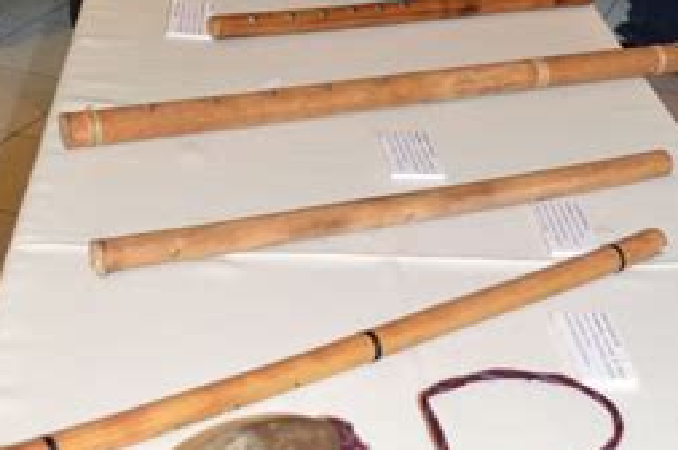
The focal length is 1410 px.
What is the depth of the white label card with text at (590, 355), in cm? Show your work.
Edge pixels: (572, 306), (614, 394)
Actual size ≈ 8.6 cm
Size in pixels = √((614 − 572)² + (394 − 306)²) = 98 px
Depth = focal length × actual size ÷ size in pixels = 1410 × 8.6 ÷ 98 = 123.7 cm
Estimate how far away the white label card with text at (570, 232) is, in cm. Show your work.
Edge pixels: (554, 199), (575, 256)
Actual size ≈ 6.3 cm
Size in pixels = √((575 − 554)² + (256 − 199)²) = 61 px
Depth = focal length × actual size ÷ size in pixels = 1410 × 6.3 ÷ 61 = 145.6 cm
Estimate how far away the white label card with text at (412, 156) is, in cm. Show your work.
Edge pixels: (380, 134), (444, 180)
Actual size ≈ 9.0 cm
Size in pixels = √((444 − 380)² + (180 − 134)²) = 79 px
Depth = focal length × actual size ÷ size in pixels = 1410 × 9.0 ÷ 79 = 160.6 cm
